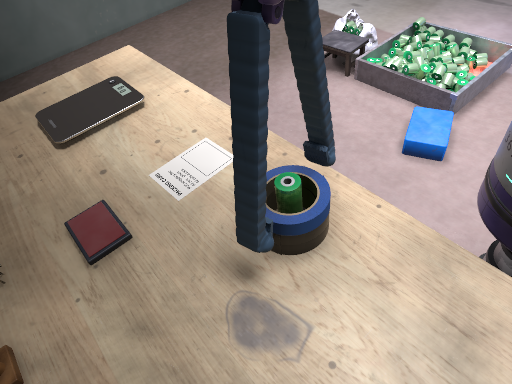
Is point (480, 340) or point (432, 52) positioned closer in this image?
point (480, 340)

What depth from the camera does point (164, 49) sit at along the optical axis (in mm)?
3110

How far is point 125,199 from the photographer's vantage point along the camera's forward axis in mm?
648

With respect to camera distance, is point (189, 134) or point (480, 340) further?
point (189, 134)

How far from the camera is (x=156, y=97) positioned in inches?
34.22

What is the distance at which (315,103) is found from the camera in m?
0.454

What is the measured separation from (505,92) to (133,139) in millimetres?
2255

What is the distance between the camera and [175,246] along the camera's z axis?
56.4 centimetres

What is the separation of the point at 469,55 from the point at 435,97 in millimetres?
568

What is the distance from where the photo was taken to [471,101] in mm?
2119

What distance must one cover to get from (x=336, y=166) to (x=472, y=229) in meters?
0.681

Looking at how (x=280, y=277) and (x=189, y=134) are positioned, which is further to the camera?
(x=189, y=134)

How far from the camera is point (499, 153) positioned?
677mm

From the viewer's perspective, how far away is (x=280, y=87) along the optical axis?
247.9 centimetres

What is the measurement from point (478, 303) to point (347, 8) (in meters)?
3.306

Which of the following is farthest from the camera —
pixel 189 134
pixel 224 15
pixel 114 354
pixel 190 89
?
pixel 224 15

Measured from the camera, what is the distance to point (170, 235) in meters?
0.580

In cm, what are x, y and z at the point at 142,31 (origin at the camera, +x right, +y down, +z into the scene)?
(-107.5, -152.0, 343.4)

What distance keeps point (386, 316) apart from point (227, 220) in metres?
0.271

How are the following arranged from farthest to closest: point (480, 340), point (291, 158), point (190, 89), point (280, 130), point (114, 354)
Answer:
point (280, 130) > point (190, 89) > point (291, 158) > point (114, 354) > point (480, 340)

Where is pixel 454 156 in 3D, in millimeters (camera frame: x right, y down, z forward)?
(1009, -180, 1842)

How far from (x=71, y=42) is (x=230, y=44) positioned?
3.615m

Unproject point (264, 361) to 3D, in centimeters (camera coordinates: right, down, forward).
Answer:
(1.0, 20.2, 43.3)
